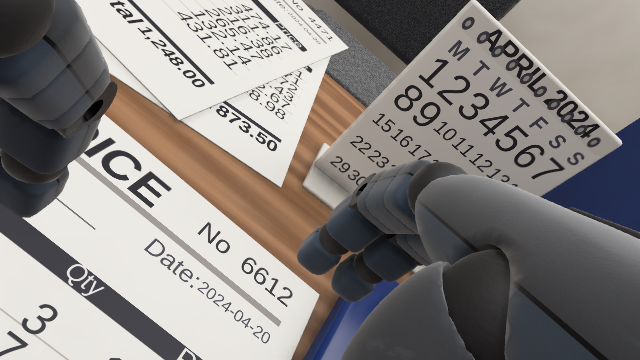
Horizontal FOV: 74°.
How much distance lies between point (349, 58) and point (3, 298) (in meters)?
1.302

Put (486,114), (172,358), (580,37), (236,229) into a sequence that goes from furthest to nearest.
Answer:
1. (580,37)
2. (486,114)
3. (236,229)
4. (172,358)

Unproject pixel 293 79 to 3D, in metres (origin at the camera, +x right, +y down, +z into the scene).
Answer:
(-0.049, -0.185, 0.787)

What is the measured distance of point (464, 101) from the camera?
1.767ft

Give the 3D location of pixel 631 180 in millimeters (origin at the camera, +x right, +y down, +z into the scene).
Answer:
(406, 1, 557)

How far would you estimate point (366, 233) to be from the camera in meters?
0.158

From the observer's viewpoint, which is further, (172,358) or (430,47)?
(430,47)

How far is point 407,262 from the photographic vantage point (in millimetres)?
160

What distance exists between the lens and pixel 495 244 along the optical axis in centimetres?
7.3

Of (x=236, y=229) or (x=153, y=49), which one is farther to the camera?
(x=153, y=49)

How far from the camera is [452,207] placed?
90 millimetres

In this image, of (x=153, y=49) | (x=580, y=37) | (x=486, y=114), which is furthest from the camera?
(x=580, y=37)

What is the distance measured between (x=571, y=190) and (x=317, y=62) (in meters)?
0.528

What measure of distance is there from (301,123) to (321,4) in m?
1.501

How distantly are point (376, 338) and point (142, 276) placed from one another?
365 millimetres

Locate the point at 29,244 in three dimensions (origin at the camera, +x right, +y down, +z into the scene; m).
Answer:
(-0.237, 0.053, 0.349)

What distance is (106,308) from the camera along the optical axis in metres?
0.355

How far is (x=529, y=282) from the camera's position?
0.061 metres

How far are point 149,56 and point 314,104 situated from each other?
305 millimetres

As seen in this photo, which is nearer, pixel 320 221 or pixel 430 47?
pixel 430 47

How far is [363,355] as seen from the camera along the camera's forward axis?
75mm

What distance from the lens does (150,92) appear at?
21.14 inches

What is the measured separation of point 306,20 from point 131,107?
0.588 metres
